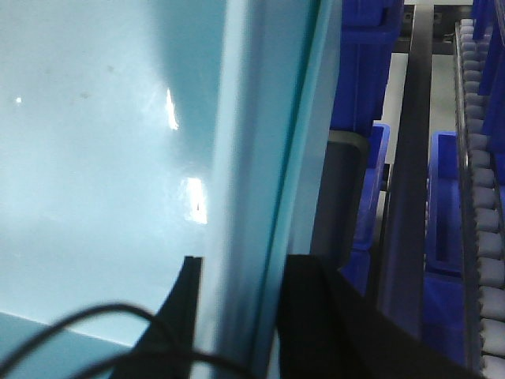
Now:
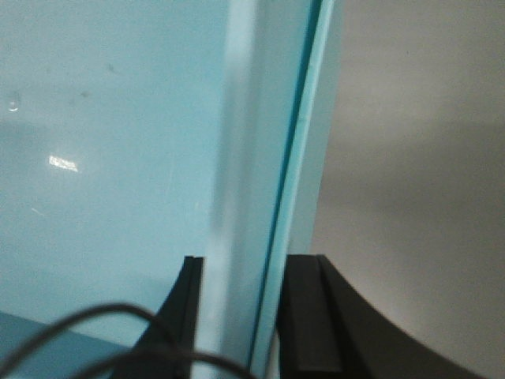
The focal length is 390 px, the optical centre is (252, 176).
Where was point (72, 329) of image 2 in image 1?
[73, 329]
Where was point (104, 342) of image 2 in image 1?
[105, 340]
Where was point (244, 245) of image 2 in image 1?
[242, 251]
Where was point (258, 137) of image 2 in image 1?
[257, 141]
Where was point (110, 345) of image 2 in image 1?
[111, 343]
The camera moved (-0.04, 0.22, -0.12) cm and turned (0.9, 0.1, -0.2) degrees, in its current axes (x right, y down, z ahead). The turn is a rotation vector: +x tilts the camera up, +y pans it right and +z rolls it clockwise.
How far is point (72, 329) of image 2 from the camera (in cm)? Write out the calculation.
Same point in image 1: (73, 329)
Lens distortion: small
Without the rotation = (73, 329) rotated by (-0.9, -0.1, 0.2) degrees = (70, 336)
Parallax in y = 336 - 329 = 7 px, too small to triangulate
Estimated depth ≈ 21.7 cm
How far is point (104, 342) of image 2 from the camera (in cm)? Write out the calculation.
Same point in image 1: (105, 340)
Lens distortion: small
Without the rotation = (105, 340) rotated by (-0.9, -0.1, 0.2) degrees = (103, 347)
Parallax in y = 347 - 342 = 5 px, too small to triangulate
Estimated depth ≈ 21.1 cm
